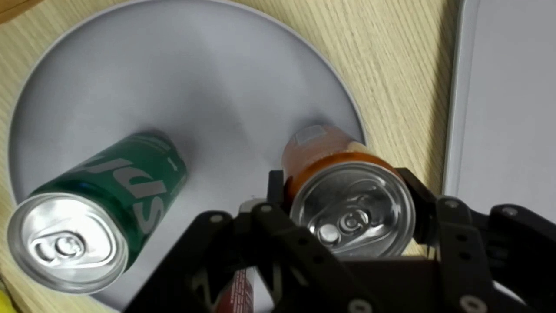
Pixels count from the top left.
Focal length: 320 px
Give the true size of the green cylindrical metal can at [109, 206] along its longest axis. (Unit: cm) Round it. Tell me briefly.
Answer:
Estimated 11 centimetres.
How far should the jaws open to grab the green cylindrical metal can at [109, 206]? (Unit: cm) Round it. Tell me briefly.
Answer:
About 6 centimetres across.
